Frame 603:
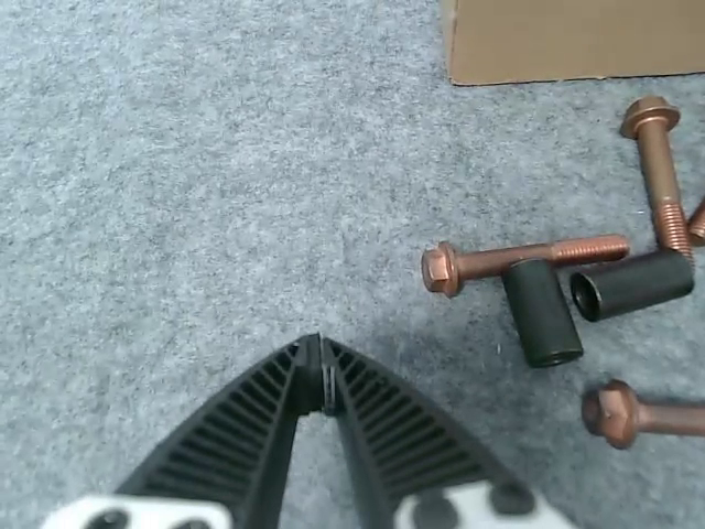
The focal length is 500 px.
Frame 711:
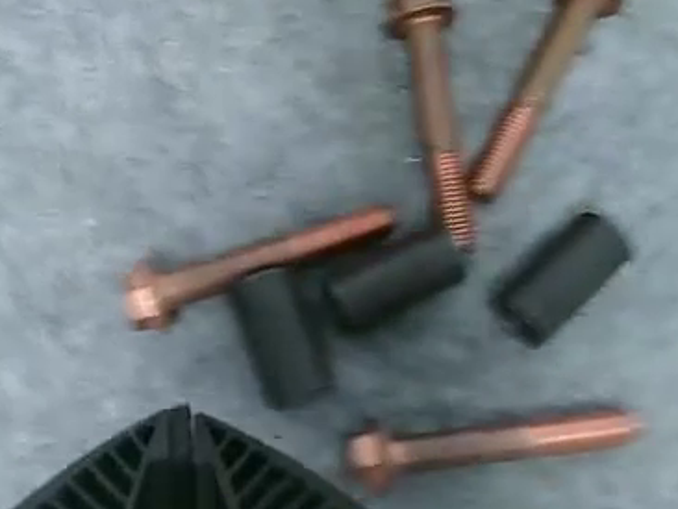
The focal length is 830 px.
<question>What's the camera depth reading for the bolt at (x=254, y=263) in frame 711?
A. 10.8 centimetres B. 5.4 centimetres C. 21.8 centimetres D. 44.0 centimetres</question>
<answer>C. 21.8 centimetres</answer>
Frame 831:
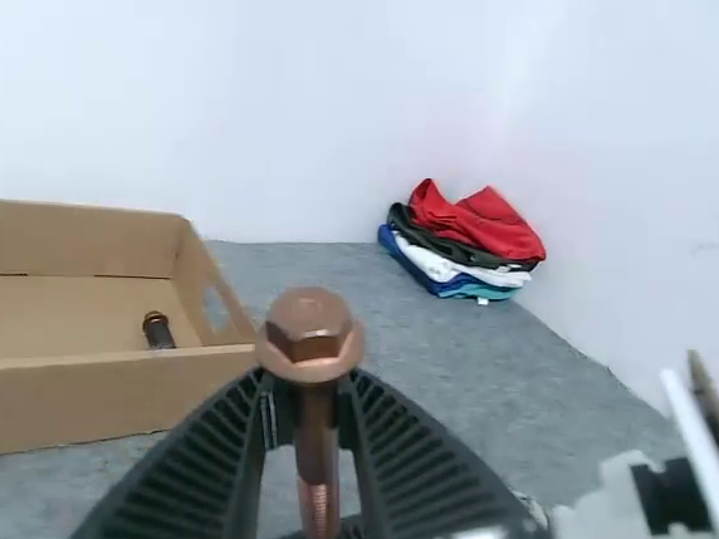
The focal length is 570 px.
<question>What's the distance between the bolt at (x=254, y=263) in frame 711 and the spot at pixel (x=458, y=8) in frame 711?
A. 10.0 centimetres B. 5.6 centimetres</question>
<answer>A. 10.0 centimetres</answer>
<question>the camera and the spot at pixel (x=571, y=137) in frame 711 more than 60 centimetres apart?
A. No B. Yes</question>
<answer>A. No</answer>
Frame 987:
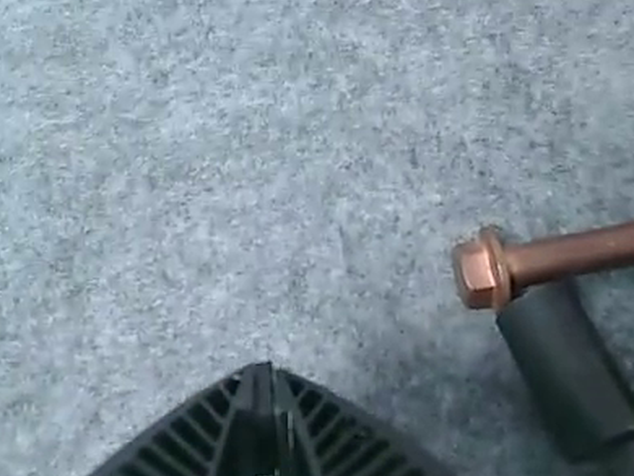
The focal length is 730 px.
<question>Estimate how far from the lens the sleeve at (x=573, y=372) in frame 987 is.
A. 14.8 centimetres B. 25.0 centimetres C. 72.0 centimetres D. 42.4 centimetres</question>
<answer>A. 14.8 centimetres</answer>
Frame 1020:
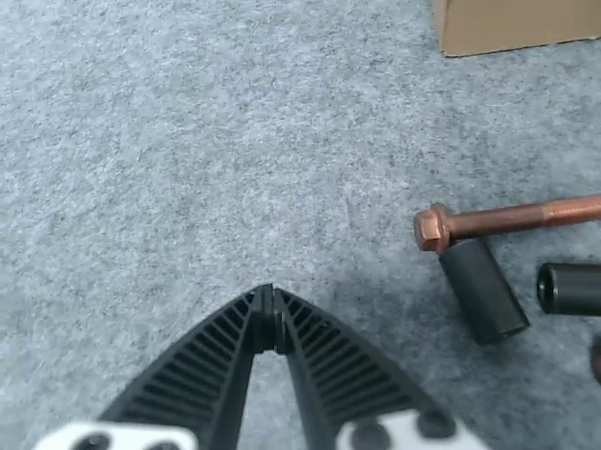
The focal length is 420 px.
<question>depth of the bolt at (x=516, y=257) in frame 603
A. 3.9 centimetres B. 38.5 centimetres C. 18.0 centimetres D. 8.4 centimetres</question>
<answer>C. 18.0 centimetres</answer>
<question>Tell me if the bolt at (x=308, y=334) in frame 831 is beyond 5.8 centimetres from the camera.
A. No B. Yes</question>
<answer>B. Yes</answer>
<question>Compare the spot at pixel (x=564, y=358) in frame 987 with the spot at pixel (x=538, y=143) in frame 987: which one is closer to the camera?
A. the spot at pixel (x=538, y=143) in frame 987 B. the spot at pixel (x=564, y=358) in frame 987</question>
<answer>B. the spot at pixel (x=564, y=358) in frame 987</answer>
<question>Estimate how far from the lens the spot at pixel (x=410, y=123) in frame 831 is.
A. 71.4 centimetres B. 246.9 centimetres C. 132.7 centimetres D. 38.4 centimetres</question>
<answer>A. 71.4 centimetres</answer>
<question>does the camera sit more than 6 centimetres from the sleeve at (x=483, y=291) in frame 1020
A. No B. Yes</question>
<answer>B. Yes</answer>
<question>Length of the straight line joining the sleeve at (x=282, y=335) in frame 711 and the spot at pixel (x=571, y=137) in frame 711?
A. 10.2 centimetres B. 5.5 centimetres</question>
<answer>A. 10.2 centimetres</answer>
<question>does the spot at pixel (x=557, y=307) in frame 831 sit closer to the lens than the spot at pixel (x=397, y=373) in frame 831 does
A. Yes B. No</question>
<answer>B. No</answer>
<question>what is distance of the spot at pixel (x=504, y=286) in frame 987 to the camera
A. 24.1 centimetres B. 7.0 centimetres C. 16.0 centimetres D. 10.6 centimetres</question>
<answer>C. 16.0 centimetres</answer>
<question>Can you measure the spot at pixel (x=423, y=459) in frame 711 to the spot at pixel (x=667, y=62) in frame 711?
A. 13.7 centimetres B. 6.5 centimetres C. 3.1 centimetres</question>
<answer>A. 13.7 centimetres</answer>
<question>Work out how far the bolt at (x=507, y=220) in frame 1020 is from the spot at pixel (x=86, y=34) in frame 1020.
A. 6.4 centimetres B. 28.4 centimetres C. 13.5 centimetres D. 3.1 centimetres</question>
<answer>B. 28.4 centimetres</answer>
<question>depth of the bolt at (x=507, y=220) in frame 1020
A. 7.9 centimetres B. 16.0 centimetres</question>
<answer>B. 16.0 centimetres</answer>
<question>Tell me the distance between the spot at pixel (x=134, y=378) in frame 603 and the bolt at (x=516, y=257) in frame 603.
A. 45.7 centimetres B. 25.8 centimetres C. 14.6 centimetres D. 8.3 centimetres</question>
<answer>C. 14.6 centimetres</answer>
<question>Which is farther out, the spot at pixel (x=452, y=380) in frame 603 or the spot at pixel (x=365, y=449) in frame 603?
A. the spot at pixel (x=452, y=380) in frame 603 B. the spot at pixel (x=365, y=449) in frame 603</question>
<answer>A. the spot at pixel (x=452, y=380) in frame 603</answer>
